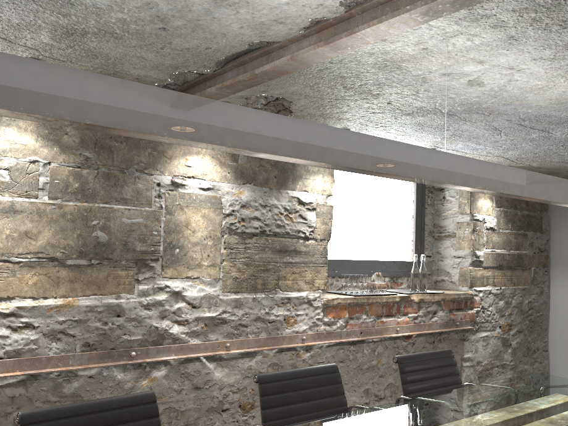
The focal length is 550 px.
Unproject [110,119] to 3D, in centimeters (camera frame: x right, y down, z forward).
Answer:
(-38, -20, 120)

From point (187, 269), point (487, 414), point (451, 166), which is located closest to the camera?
point (451, 166)

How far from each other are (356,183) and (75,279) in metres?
2.41

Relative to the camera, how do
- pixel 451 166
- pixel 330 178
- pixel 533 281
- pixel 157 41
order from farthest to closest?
pixel 533 281 → pixel 330 178 → pixel 157 41 → pixel 451 166

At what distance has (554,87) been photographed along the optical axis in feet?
8.18

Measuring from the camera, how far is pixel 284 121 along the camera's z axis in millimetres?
1503

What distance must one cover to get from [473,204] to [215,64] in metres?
3.07

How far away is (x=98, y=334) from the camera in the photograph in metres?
2.69

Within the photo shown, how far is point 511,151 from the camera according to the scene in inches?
159

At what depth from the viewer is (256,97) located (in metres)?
2.91

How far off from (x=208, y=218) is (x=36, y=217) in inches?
35.8

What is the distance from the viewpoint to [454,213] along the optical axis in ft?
15.7

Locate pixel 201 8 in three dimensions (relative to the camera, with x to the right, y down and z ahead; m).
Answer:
(-0.27, -0.67, 1.80)

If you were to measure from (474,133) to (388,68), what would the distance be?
1.40m

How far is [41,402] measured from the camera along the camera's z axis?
2522 millimetres

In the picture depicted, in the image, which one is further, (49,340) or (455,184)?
(49,340)

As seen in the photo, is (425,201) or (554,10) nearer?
(554,10)

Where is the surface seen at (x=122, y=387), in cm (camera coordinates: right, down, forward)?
(-81, 87, 275)

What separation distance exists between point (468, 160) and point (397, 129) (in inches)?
56.9

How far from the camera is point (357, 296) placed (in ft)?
12.4

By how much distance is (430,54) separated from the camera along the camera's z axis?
2138 millimetres

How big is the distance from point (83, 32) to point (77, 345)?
145 cm

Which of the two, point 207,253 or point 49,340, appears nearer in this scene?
point 49,340
